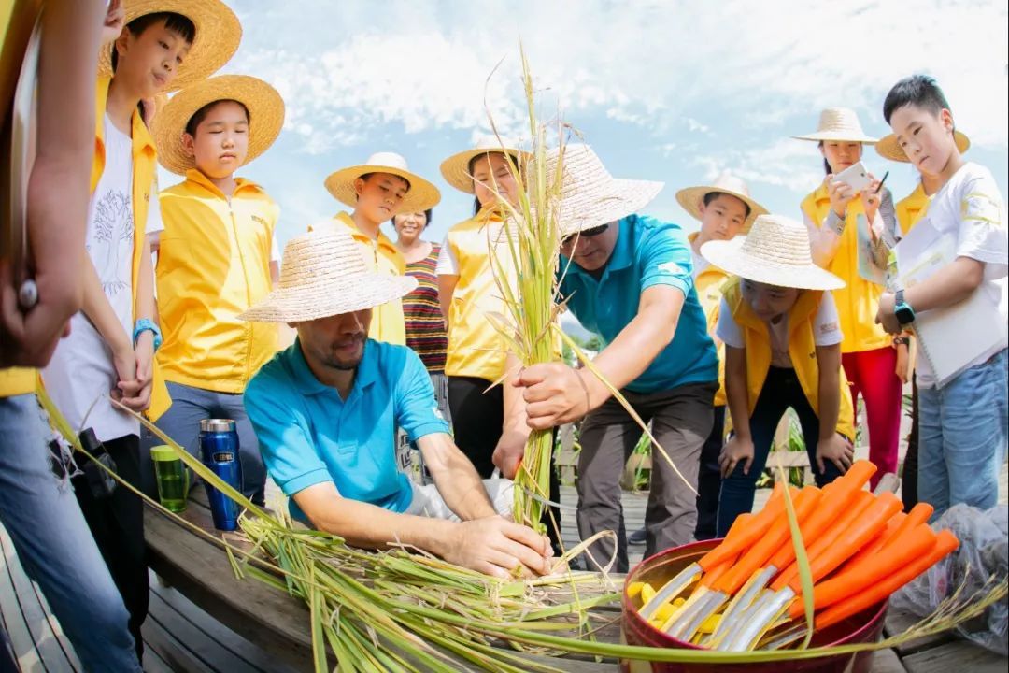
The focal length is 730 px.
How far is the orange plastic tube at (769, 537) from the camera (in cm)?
96.5
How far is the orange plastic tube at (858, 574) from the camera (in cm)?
88.9
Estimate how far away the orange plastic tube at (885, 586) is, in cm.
88.3
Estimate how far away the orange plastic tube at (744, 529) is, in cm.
100.8
